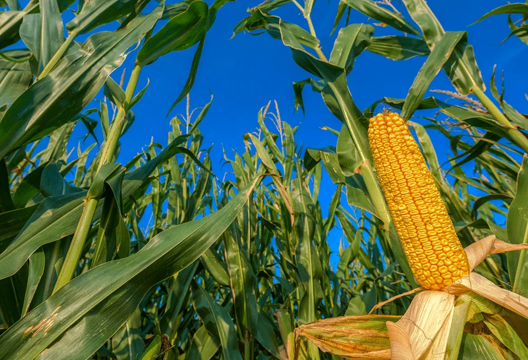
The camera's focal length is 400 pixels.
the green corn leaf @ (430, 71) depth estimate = 0.616m
